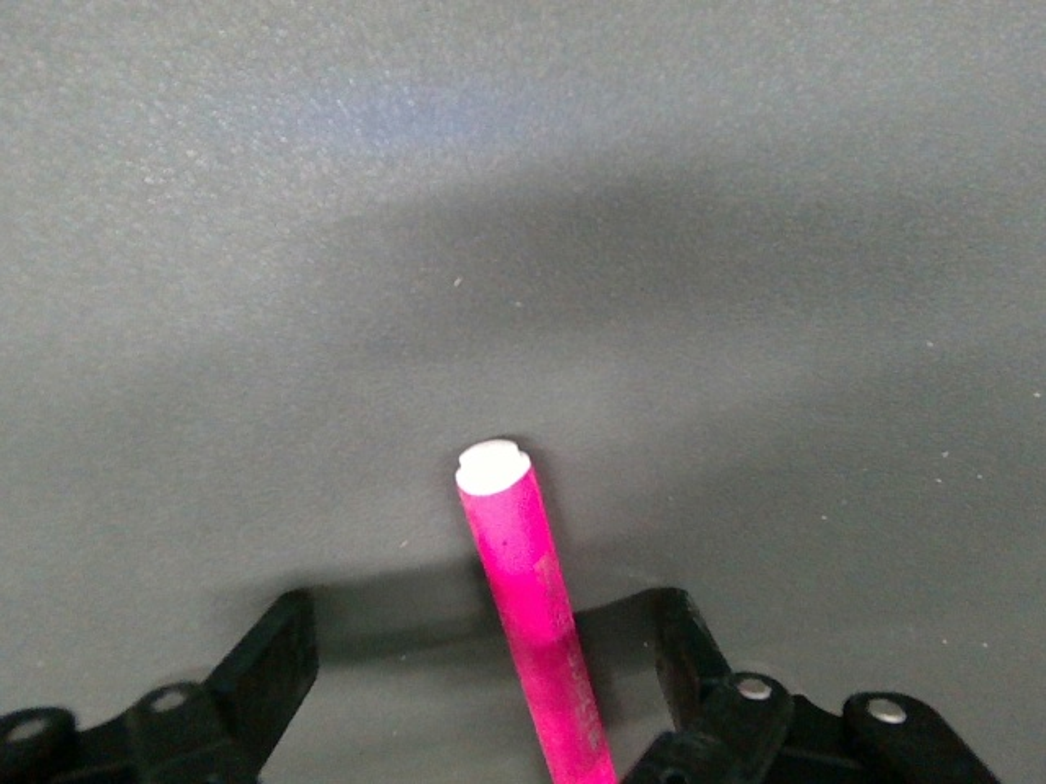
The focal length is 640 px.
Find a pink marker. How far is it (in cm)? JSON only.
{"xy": [499, 490], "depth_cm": 12.0}
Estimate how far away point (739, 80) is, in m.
0.107
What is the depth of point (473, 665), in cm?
14.8
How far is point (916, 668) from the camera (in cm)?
14.9
